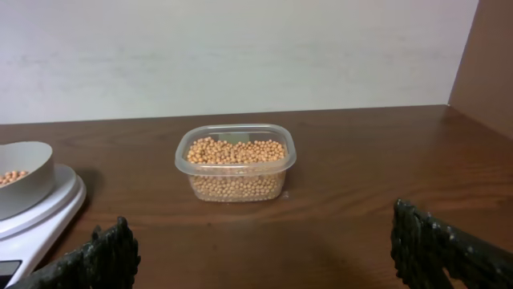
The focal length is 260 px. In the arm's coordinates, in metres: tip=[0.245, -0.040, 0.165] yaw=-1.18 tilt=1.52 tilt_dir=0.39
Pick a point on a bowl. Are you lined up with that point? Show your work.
Bowl: at (33, 173)
Going straight down, the gripper lands: below the image
Gap right in the image ≈ -0.254 m
Gap up in the image ≈ 0.178 m
Image right, in the arm's axes = (cos(yaw), sin(yaw)) = (cos(-1.18), sin(-1.18)) = (0.381, -0.925)
Image up, in the arm's axes = (-sin(yaw), cos(yaw)) = (0.925, 0.381)
Move = gap right × image right + gap up × image up = -0.254 × (0.381, -0.925) + 0.178 × (0.925, 0.381) = (0.068, 0.303) m
Target = tip + move = (0.245, -0.040) + (0.068, 0.303) = (0.313, 0.263) m
Length of the move = √(0.068² + 0.303²) = 0.311 m
Lined up (within 0.02 m)? 0.311 ≥ 0.02, so no
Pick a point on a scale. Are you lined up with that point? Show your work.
Scale: at (48, 217)
Going straight down, the gripper lands: below the image
Gap right in the image ≈ -0.254 m
Gap up in the image ≈ 0.172 m
Image right, in the arm's axes = (cos(yaw), sin(yaw)) = (cos(-1.18), sin(-1.18)) = (0.381, -0.925)
Image up, in the arm's axes = (-sin(yaw), cos(yaw)) = (0.925, 0.381)
Move = gap right × image right + gap up × image up = -0.254 × (0.381, -0.925) + 0.172 × (0.925, 0.381) = (0.062, 0.300) m
Target = tip + move = (0.245, -0.040) + (0.062, 0.300) = (0.307, 0.260) m
Length of the move = √(0.062² + 0.300²) = 0.306 m
Lined up (within 0.02 m)? 0.306 ≥ 0.02, so no
